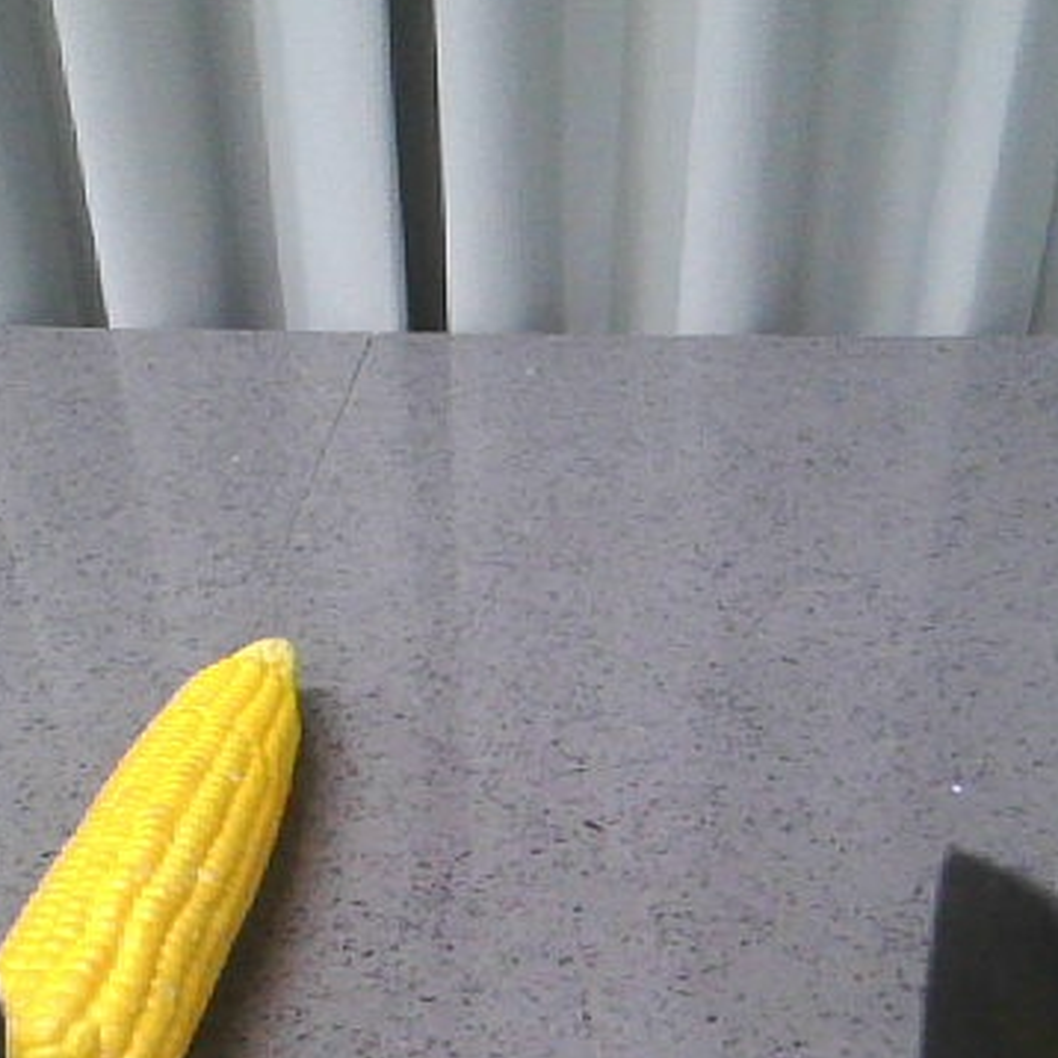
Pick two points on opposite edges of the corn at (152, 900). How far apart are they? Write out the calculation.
Actual size ≈ 4.6 cm
Opposite edges: (58, 855), (234, 939)
Size in the image = sqrt((234 - 58)^2 + (939 - 855)^2) = 195 px
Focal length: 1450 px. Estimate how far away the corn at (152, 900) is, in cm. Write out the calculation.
Distance = focal length * actual size / size in the image = 1450 * 4.6 / 195 = 34.2 cm
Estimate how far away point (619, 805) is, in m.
0.425
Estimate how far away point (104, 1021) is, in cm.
30.7
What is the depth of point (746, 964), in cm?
37.2
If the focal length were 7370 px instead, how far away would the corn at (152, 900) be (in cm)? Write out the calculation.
Distance = focal length * actual size / size in the image = 7370 * 4.6 / 195 = 173.9 cm
